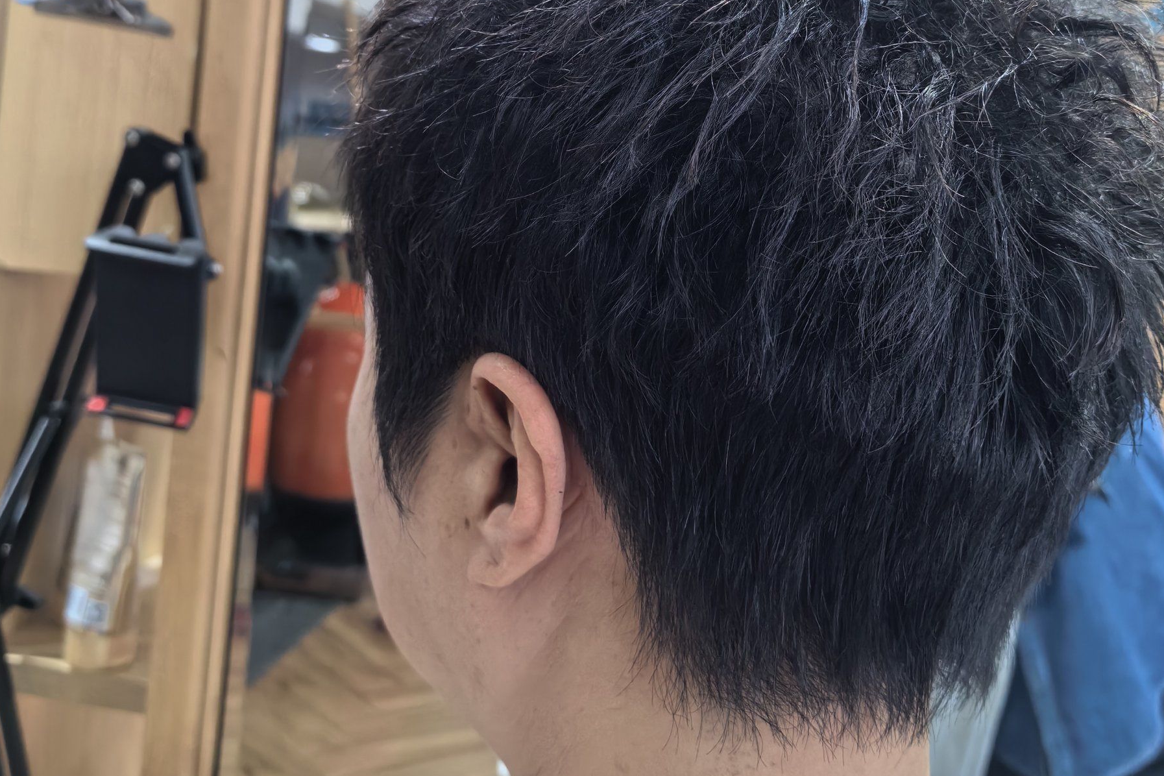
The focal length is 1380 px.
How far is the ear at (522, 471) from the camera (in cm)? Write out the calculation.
Edges: (508, 358), (505, 589)
Physical size ~ 6.0 cm
Apparent size = sqrt((508 - 505)**2 + (589 - 358)**2) = 231 px
Distance = focal length * physical size / apparent size = 1380 * 6.0 / 231 = 35.8 cm
